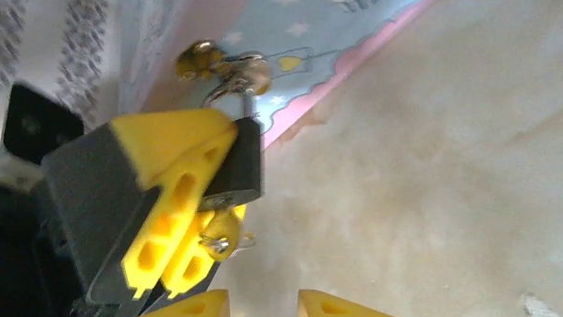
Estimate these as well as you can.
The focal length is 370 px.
Question: When a scanner sweeps this picture from top to bottom, does it reach the key seen at <217, 241> earlier than the padlock seen at <240, 163>?
Answer: no

Question: Going from the bottom of the image toward the top, which do you get to later: the key seen at <217, 241> or the padlock seen at <240, 163>?
Answer: the padlock

